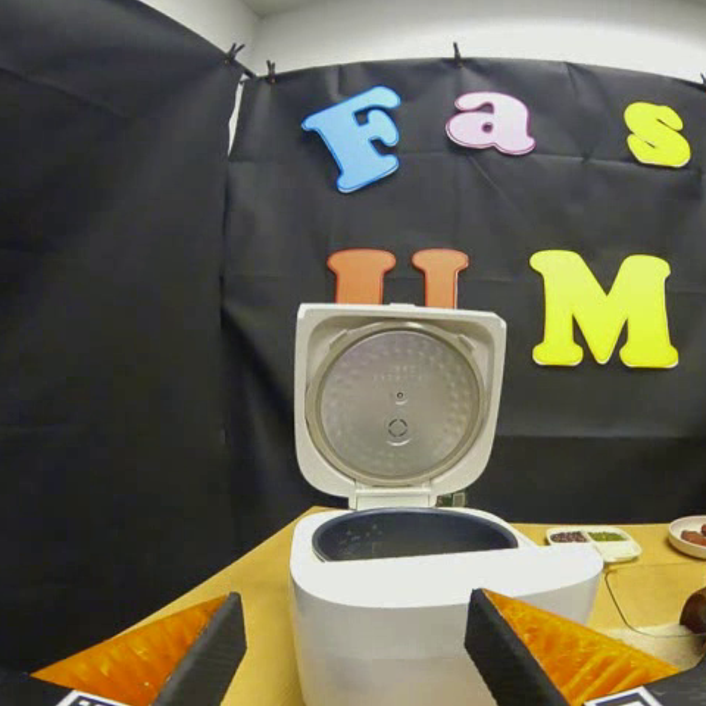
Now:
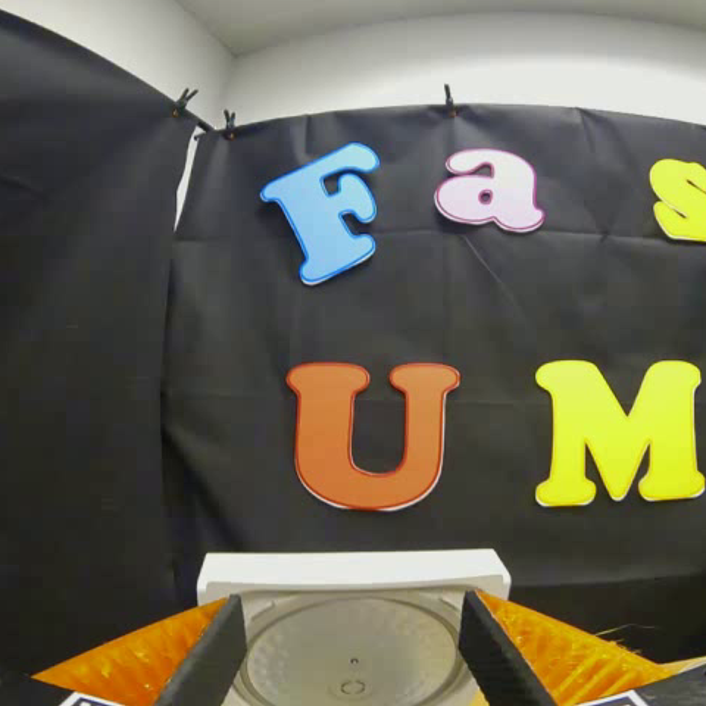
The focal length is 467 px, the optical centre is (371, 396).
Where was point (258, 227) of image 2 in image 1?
[299, 150]
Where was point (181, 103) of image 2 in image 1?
[231, 54]
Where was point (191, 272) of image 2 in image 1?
[244, 185]
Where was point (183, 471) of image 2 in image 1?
[238, 341]
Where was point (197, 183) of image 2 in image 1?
[245, 117]
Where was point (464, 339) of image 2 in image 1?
[471, 232]
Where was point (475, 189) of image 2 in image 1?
[479, 122]
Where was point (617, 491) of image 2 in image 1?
[601, 356]
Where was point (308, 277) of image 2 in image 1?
[343, 186]
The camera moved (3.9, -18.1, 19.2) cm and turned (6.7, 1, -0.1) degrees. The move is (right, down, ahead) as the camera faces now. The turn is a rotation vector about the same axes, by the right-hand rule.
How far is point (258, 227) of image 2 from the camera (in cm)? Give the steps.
Match in image 1: (299, 150)
Lens distortion: too large to triangulate
Depth by eye ≈ 91.6 cm
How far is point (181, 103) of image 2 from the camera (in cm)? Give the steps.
Match in image 1: (231, 54)
Lens distortion: too large to triangulate
Depth by eye ≈ 84.4 cm
